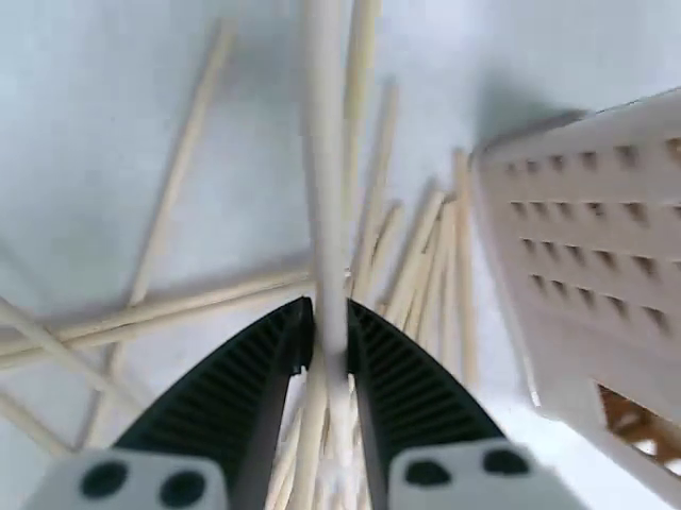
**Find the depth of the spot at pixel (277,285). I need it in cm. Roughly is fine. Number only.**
21

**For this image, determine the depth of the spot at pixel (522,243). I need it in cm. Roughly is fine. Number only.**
19

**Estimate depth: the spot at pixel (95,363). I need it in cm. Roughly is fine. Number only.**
20

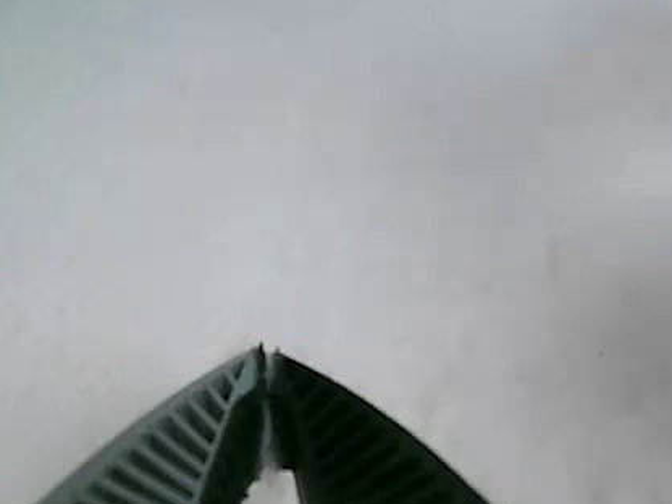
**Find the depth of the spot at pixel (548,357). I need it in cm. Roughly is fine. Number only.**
22

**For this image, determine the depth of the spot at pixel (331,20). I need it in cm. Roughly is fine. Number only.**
37

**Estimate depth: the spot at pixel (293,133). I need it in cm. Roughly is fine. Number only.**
32

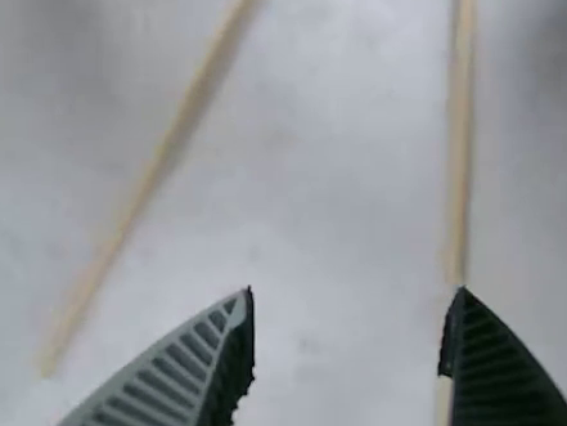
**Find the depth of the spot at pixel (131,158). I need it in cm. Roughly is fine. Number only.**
21

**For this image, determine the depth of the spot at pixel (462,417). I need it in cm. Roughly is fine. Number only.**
9

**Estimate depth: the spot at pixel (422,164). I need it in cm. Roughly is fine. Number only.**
18

